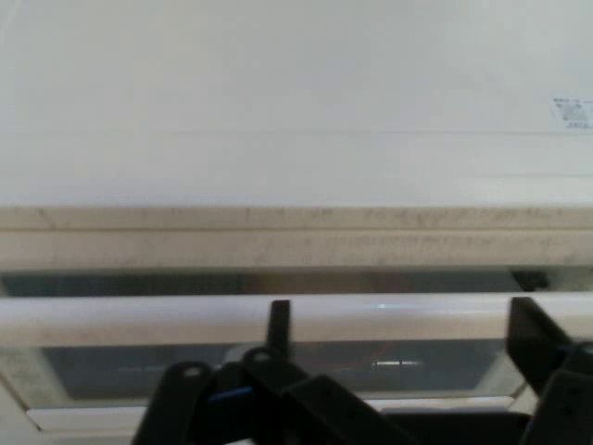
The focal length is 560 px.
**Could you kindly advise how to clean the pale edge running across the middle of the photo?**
Wipe gently with a damp cloth

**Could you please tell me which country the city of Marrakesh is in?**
Marrakesh is in Morocco.

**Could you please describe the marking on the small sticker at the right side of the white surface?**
It has a blue-grey, square code-like pattern with small print around it.

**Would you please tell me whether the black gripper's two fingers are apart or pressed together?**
Apart

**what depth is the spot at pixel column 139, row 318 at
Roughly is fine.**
Roughly 254 millimeters

